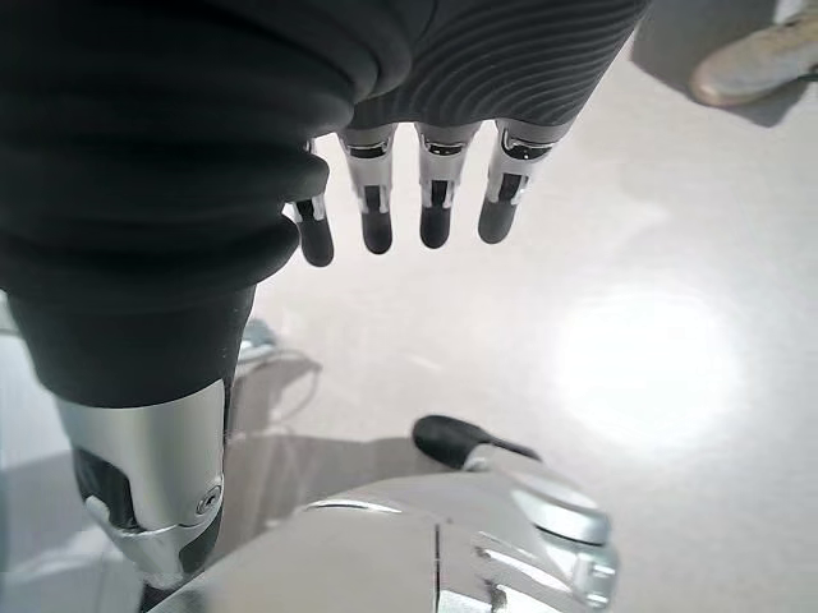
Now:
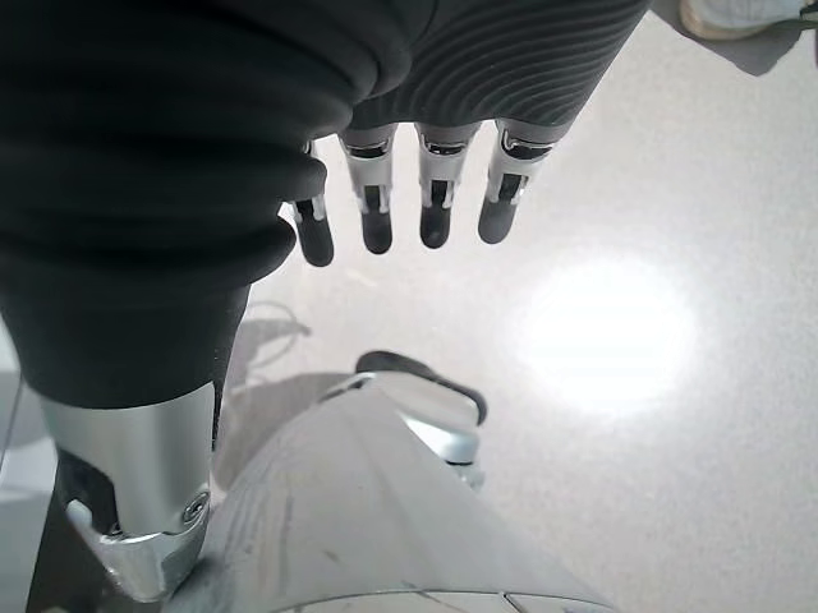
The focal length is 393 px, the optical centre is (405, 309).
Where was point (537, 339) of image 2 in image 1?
[585, 394]
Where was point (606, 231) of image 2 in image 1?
[642, 287]
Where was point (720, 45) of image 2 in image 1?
[733, 109]
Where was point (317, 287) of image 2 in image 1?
[370, 354]
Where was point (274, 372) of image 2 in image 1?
[333, 435]
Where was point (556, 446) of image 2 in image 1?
[615, 501]
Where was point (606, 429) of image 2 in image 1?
[664, 482]
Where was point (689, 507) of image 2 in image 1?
[757, 559]
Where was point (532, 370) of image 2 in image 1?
[583, 426]
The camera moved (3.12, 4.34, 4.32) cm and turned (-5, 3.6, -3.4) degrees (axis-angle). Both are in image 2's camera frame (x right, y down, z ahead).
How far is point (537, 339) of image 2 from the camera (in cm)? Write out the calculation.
In image 1: (585, 394)
Lens distortion: small
With the camera's turn undone = (585, 394) rotated by (5, -3.6, 3.4) degrees = (549, 366)
Shift in y = 366 − 339 = 27 px
Pixels from centre = 366 − 309 = 57 px
Depth = (focal length × move down − pixels from centre × move ahead) / shift = (393 × 4.34 − 57 × 4.32) / 27 = (1705.62 − 246.24) / 27 = 1459.38 / 27 = 54.1 cm
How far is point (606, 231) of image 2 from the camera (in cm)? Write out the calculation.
In image 1: (642, 287)
Lens distortion: small
With the camera's turn undone = (642, 287) rotated by (5, -3.6, 3.4) degrees = (613, 267)
Shift in y = 267 − 231 = 36 px
Pixels from centre = 267 − 309 = -42 px
Depth = (focal length × move down − pixels from centre × move ahead) / shift = (393 × 4.34 − (-42) × 4.32) / 36 = (1705.62 − (-181.44)) / 36 = 1887.06 / 36 = 52.4 cm
